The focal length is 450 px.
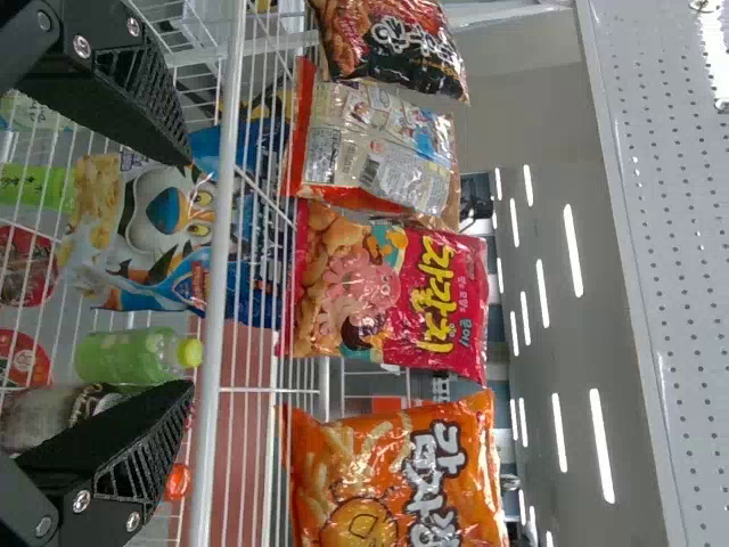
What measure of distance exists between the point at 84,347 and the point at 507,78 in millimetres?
2074

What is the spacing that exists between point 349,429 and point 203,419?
16.8cm

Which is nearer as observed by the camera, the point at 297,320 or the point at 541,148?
the point at 297,320

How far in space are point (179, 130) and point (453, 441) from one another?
0.397 meters

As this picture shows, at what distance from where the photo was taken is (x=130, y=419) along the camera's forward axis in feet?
0.422

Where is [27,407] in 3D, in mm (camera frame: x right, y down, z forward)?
(-322, 129, 419)

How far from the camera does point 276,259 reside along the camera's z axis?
50.7 cm

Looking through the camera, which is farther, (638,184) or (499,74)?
(499,74)

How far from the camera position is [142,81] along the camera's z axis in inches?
4.24

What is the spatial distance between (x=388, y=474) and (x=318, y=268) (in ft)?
0.681

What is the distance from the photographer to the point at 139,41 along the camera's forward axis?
0.106m

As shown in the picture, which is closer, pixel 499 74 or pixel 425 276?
pixel 425 276

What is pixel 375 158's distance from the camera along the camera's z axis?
18.87 inches

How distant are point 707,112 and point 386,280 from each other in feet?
1.333

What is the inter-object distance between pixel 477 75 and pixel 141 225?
6.324ft

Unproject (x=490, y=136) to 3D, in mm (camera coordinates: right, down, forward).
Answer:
(646, -723, 2397)

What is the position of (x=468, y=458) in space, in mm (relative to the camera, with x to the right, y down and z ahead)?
(97, 184, 438)

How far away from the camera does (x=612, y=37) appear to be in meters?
0.555

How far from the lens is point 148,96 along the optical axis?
11.1 centimetres

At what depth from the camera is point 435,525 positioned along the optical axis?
0.424 metres

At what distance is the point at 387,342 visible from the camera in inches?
17.86
